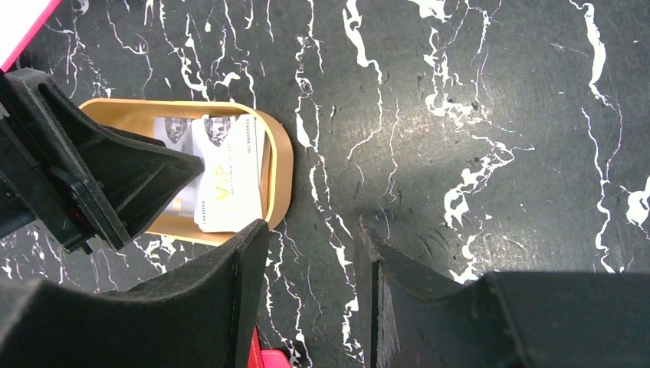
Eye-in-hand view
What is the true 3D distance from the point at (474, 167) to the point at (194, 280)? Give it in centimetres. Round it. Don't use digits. twenty centimetres
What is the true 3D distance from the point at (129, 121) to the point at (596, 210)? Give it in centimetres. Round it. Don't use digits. thirty-seven centimetres
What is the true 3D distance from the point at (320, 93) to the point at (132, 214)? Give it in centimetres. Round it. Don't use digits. fifteen centimetres
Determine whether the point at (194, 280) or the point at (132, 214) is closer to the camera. the point at (194, 280)
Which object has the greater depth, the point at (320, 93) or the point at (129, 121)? the point at (129, 121)
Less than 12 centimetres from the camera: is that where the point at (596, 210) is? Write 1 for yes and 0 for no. 0
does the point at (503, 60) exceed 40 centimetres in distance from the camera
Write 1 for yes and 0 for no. 0
